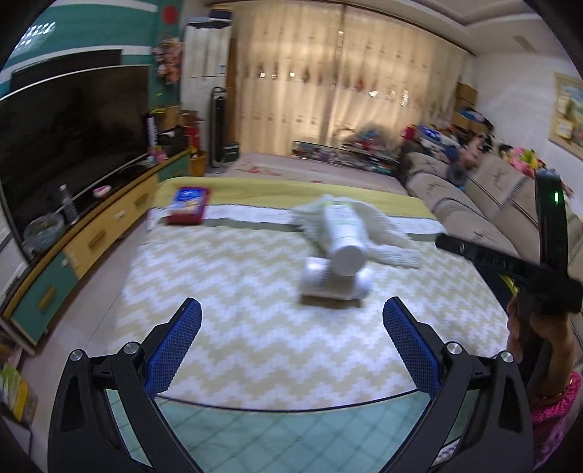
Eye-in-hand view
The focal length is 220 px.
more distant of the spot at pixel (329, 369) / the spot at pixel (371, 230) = the spot at pixel (371, 230)
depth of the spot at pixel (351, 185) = 1.953 m
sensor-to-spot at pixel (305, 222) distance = 0.368 m
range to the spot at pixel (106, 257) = 1.127 m
